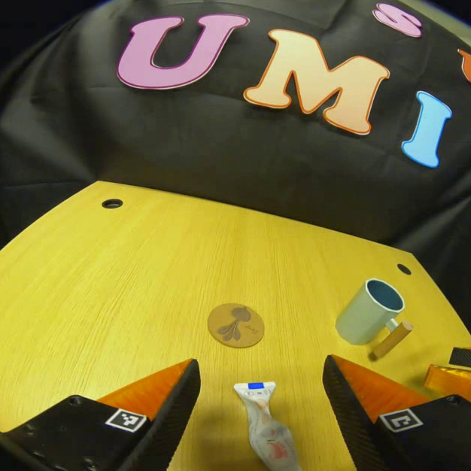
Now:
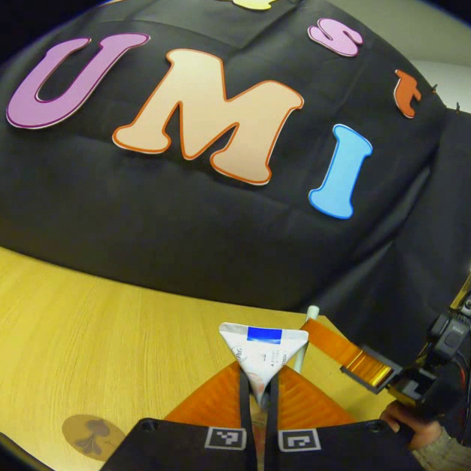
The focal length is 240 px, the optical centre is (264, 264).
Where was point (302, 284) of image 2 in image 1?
[396, 220]
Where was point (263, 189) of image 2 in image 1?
[365, 138]
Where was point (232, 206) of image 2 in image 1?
[342, 151]
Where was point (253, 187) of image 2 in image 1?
[357, 136]
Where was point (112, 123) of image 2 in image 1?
[240, 85]
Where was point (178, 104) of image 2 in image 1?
[292, 72]
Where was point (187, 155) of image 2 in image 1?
[305, 110]
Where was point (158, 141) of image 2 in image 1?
[281, 99]
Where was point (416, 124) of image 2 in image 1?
out of view
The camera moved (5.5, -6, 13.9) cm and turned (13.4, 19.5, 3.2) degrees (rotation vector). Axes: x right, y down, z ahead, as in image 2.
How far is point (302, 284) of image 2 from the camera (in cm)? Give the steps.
In image 1: (396, 220)
Lens distortion: too large to triangulate
Depth by eye ≈ 70.4 cm
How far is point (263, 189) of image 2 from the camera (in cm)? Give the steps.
In image 1: (365, 138)
Lens distortion: too large to triangulate
Depth by eye ≈ 53.7 cm
